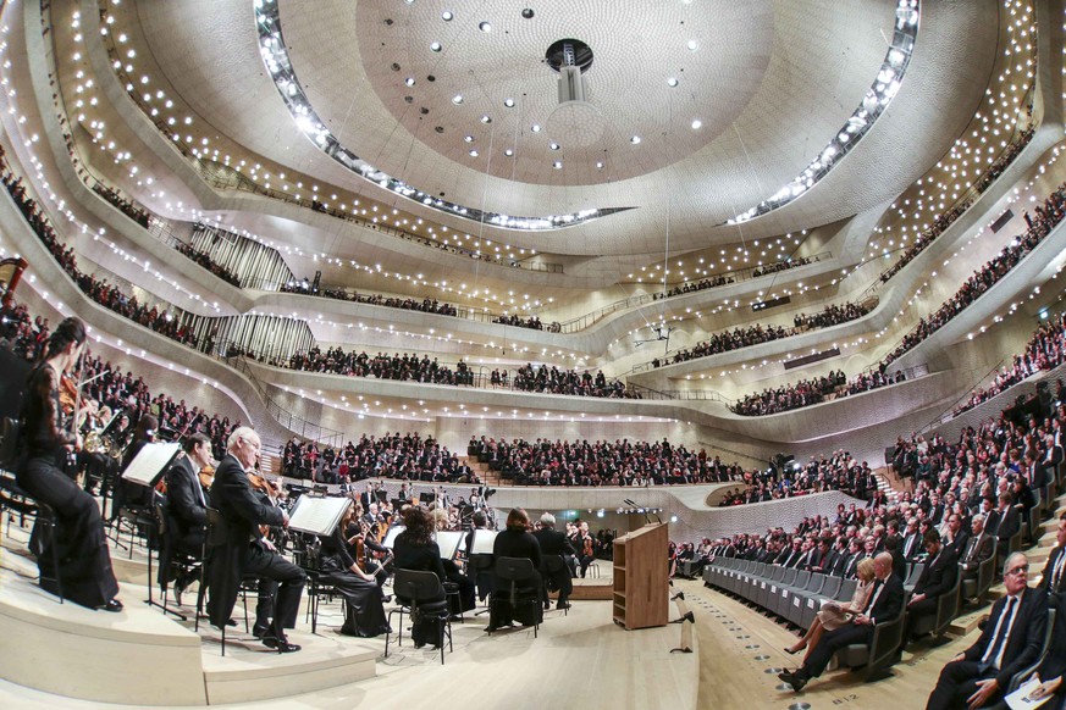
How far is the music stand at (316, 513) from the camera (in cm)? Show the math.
Endpoints: (289, 512), (344, 514)
True span ≈ 34.6 cm
Span in pixels = √((344 - 289)² + (514 - 512)²) = 55 px
Focal length ≈ 610 px
Depth = focal length · true span / span in pixels = 610 · 34.6 / 55 = 383.7 cm
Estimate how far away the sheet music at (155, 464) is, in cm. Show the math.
Endpoints: (122, 478), (180, 444)
True span ≈ 43.9 cm
Span in pixels = √((180 - 122)² + (478 - 444)²) = 67 px
Depth = focal length · true span / span in pixels = 610 · 43.9 / 67 = 399.7 cm
